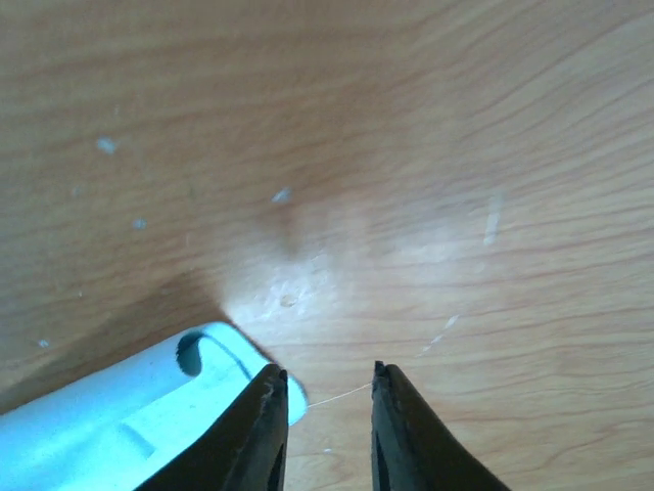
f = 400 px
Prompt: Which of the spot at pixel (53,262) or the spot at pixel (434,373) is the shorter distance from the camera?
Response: spot at pixel (53,262)

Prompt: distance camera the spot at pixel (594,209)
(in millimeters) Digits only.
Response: 115

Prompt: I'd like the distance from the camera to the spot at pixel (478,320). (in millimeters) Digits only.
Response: 131

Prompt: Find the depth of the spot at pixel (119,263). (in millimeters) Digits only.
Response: 121

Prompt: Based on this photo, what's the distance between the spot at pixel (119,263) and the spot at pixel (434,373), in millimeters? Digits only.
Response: 111

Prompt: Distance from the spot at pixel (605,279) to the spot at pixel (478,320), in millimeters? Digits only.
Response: 41

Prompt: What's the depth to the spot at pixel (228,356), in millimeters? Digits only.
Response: 135

